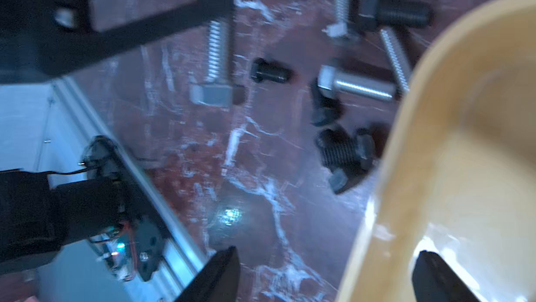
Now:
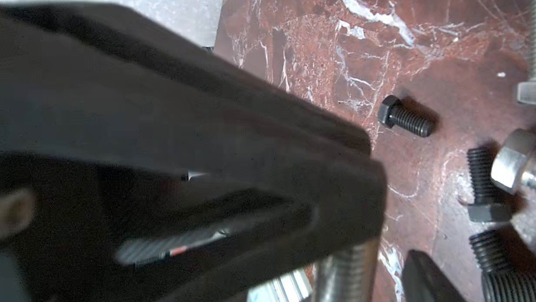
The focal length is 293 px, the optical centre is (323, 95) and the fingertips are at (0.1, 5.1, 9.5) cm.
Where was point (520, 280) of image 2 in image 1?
[340, 145]
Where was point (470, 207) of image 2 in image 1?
[314, 117]
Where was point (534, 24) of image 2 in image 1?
out of view
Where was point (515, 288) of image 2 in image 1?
[338, 150]
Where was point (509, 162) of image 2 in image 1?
[327, 74]
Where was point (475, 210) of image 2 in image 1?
[316, 116]
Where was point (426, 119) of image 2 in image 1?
[283, 69]
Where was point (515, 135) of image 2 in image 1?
[330, 60]
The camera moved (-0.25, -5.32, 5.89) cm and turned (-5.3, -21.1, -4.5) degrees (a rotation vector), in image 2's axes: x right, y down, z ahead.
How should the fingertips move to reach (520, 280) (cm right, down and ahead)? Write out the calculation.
Same point in image 1: (340, 145)
Lens distortion: small
With the camera's turn undone = (340, 145) rotated by (5.3, 21.1, 4.5) degrees = (452, 126)
Disparity in y = 126 − 280 = -154 px
Pixels from centre = 126 − 95 = 31 px
Depth = (focal length × move down − pixels from centre × move ahead) / disparity = (293 × (-5.32) − 31 × 5.89) / (-154) = (-1558.76 − 182.59) / (-154) = -1741.35 / (-154) = 11.3 cm
Right of the camera ≈ 7.6 cm
Down from the camera ≈ 6.6 cm
From the fingertips = (right, down, depth) − fingertips = (7.6, 6.6, 11.3) − (0.1, 5.1, 9.5) = (7.5, 1.5, 1.8) cm
Between the fingers? no
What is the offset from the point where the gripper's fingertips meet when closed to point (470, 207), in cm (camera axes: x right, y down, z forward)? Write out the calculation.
Same point in image 1: (314, 117)
Lens distortion: small
With the camera's turn undone = (314, 117) rotated by (5.3, 21.1, 4.5) degrees = (425, 94)
Disparity in y = 94 − 207 = -113 px
Pixels from centre = 94 − 95 = -1 px
Depth = (focal length × move down − pixels from centre × move ahead) / disparity = (293 × (-5.32) − (-1) × 5.89) / (-113) = (-1558.76 − (-5.89)) / (-113) = -1552.87 / (-113) = 13.7 cm
Right of the camera ≈ 6.9 cm
Down from the camera ≈ 4.9 cm
From the fingertips = (right, down, depth) − fingertips = (6.9, 4.9, 13.7) − (0.1, 5.1, 9.5) = (6.8, -0.2, 4.2) cm
Between the fingers? no
